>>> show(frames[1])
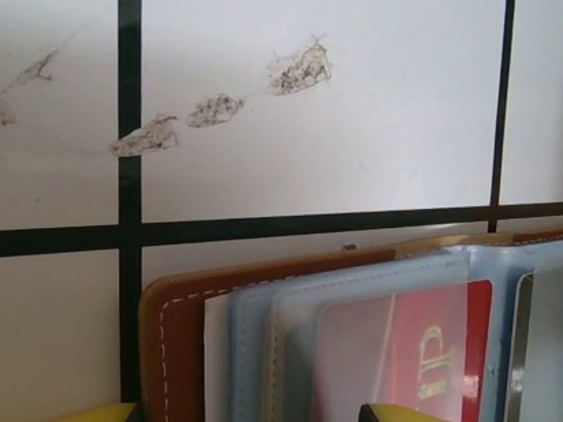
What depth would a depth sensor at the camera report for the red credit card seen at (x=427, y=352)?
0.115 metres
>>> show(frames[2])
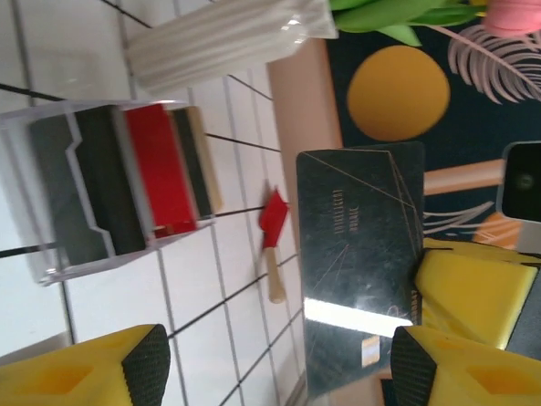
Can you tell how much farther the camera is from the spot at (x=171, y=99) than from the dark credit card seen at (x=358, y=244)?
0.261 metres
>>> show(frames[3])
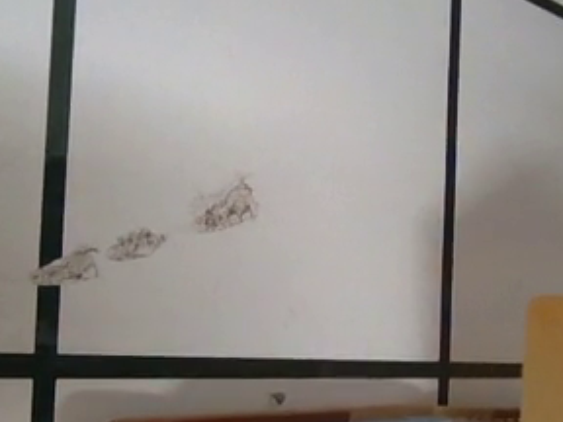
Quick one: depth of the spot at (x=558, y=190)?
0.220 metres
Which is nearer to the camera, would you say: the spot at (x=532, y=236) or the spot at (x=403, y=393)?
the spot at (x=403, y=393)
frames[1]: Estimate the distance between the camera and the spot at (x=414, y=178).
0.127 metres
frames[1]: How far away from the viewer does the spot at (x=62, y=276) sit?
0.081 metres
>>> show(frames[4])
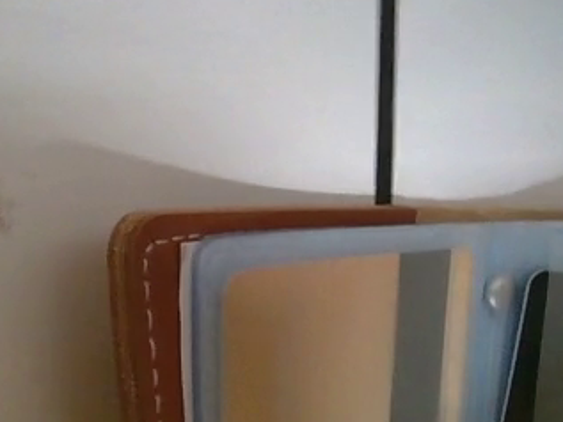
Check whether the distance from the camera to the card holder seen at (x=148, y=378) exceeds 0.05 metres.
yes
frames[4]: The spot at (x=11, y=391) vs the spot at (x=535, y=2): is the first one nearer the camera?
yes
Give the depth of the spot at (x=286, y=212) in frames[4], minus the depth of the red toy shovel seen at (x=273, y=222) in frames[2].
-0.486 metres
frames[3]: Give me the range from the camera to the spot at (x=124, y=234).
0.132 metres
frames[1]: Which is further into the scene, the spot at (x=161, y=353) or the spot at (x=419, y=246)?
the spot at (x=419, y=246)
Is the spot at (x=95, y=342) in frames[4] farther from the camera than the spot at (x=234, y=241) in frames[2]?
no
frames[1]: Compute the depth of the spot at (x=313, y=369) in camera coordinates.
0.097 metres
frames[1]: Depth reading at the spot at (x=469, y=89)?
0.135 metres
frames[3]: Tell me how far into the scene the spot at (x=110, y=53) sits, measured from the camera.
0.134 metres
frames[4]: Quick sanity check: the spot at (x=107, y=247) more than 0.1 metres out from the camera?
no
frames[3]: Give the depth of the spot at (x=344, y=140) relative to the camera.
0.168 metres
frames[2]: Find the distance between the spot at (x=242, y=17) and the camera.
0.286 metres
